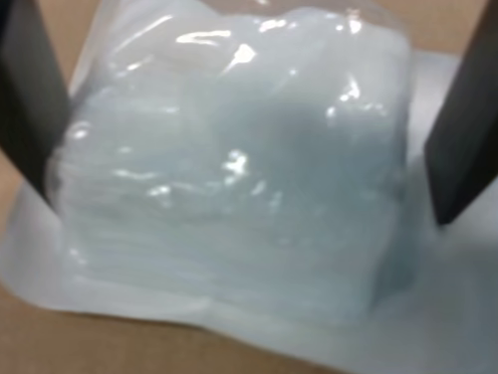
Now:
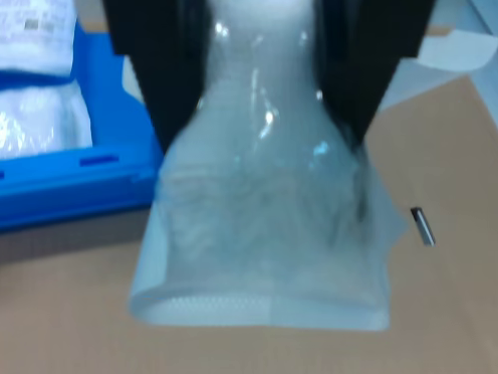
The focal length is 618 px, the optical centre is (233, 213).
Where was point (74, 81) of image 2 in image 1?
out of view
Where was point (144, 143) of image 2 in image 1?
out of view
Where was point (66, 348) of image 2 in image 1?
out of view
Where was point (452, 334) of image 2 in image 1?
out of view
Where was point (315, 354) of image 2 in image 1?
out of view
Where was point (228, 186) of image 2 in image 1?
moved
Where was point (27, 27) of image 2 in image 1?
out of view
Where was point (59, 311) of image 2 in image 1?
out of view
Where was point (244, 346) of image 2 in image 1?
out of view
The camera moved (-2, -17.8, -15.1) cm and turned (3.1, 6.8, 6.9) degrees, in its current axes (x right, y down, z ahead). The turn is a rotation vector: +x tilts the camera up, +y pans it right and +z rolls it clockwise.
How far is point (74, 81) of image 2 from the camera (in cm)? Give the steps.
Match in image 1: out of view, so can't triangulate
Estimated depth ≈ 41.0 cm
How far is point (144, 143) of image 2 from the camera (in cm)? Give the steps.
Match in image 1: out of view, so can't triangulate
Estimated depth ≈ 34.2 cm
